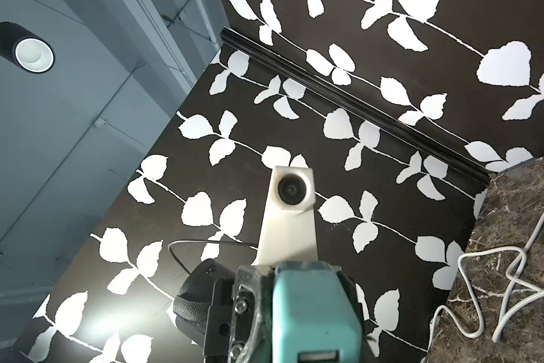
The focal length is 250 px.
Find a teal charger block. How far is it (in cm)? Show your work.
Position in the image: (317, 328)
Endpoints: (272, 340), (361, 341)
Size in the image = √((361 − 272)² + (341 − 340)²) = 89 px
Real size ≈ 2.5 cm
Depth = focal length × real size ÷ size in the image = 250 × 2.5 ÷ 89 = 7.0 cm
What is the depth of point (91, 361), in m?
0.64
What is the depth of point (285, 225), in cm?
19.4
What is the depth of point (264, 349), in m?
0.08
